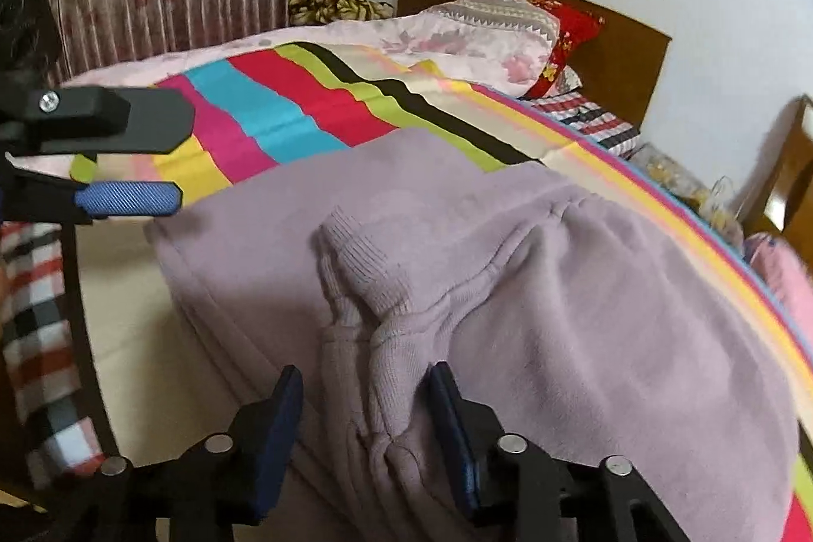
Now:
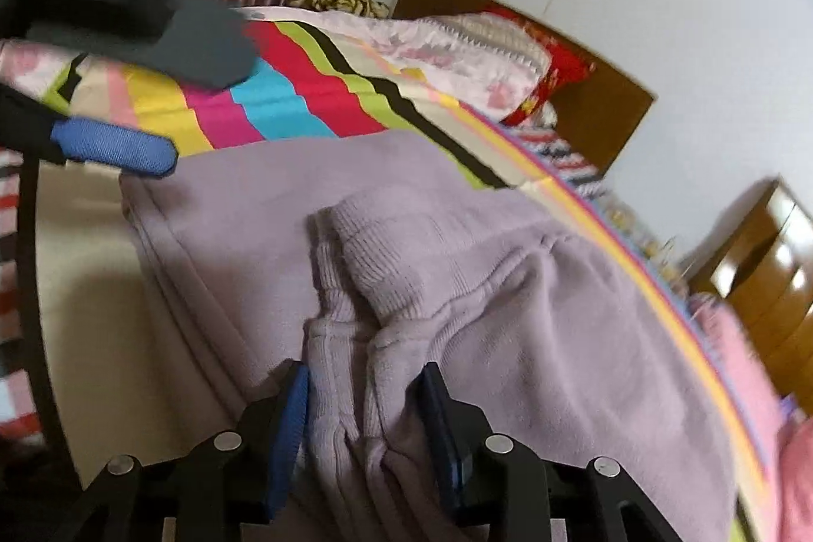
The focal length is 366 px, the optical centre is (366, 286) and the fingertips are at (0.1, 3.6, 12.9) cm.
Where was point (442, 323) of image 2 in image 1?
[442, 314]
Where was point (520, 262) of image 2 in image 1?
[524, 238]
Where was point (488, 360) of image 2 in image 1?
[493, 345]
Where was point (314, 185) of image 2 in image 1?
[321, 200]
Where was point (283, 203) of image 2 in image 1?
[293, 222]
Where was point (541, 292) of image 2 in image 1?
[546, 265]
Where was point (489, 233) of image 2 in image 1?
[489, 216]
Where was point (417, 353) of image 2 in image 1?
[412, 347]
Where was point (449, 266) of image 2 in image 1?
[446, 257]
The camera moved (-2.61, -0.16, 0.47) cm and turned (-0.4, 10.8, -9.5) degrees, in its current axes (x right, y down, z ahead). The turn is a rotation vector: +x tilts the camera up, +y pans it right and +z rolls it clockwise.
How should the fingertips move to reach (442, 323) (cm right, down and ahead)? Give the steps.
In image 1: (442, 314)
Lens distortion: small
Corrected for the turn = (442, 314) rotated by (0.4, -10.8, 9.5) degrees = (367, 317)
Disparity in x = 367 − 442 = -75 px
Pixels from centre = 367 − 366 = 1 px
Depth = (focal length × move right − pixels from centre × move ahead) / disparity = (366 × (-2.61) − 1 × 0.47) / (-75) = (-955.26 − 0.47) / (-75) = -955.73 / (-75) = 12.7 cm
Right of the camera = (x − centre x) × depth / focal length = (442 − 366) × 12.7 / 366 = 2.6 cm
Down from the camera = (y − centre y) × depth / focal length = (323 − 286) × 12.7 / 366 = 1.3 cm
From the fingertips = (right, down, depth) − fingertips = (2.6, 1.3, 12.7) − (0.1, 3.6, 12.9) = (2.5, -2.3, -0.2) cm
Between the fingers? no
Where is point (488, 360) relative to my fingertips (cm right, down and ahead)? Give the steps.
In image 1: (493, 345)
Lens distortion: small
Corrected for the turn = (493, 345) rotated by (0.4, -10.8, 9.5) degrees = (409, 354)
Disparity in x = 409 − 488 = -79 px
Pixels from centre = 409 − 366 = 43 px
Depth = (focal length × move right − pixels from centre × move ahead) / disparity = (366 × (-2.61) − 43 × 0.47) / (-79) = (-955.26 − 20.21) / (-79) = -975.47 / (-79) = 12.3 cm
Right of the camera ≈ 4.3 cm
Down from the camera ≈ 2.6 cm
From the fingertips = (right, down, depth) − fingertips = (4.3, 2.6, 12.3) − (0.1, 3.6, 12.9) = (4.2, -1.0, -0.6) cm
Between the fingers? maybe
